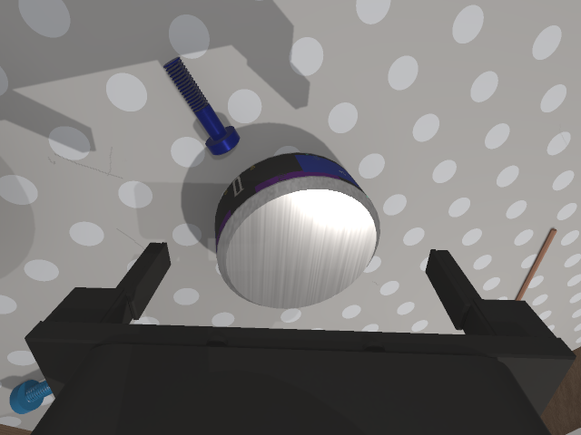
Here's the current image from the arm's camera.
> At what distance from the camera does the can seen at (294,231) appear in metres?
About 0.155 metres.
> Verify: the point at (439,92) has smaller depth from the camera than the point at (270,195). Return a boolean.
False
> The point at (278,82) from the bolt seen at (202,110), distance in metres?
About 0.037 metres.
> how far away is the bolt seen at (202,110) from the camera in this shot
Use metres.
About 0.138 metres.
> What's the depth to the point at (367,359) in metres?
About 0.066 metres.
